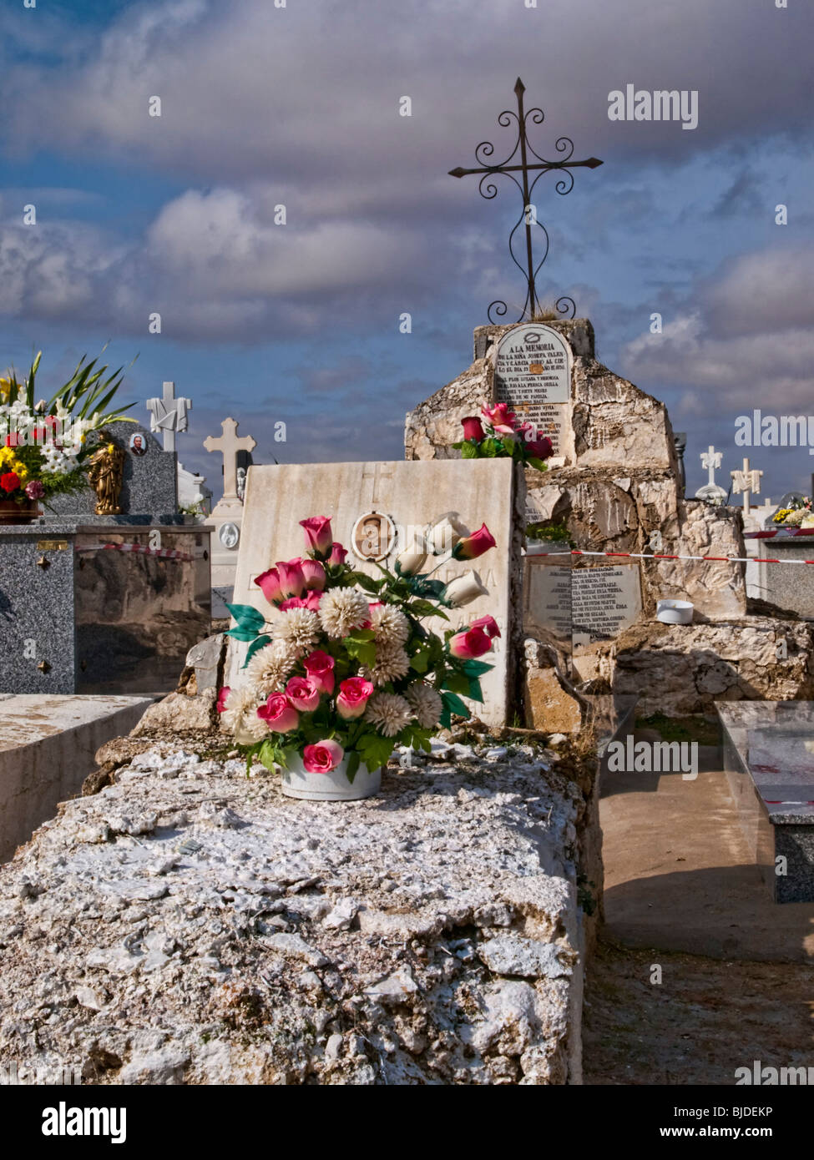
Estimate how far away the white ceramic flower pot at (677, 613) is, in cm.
818.0
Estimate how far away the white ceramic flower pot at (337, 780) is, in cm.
279.5
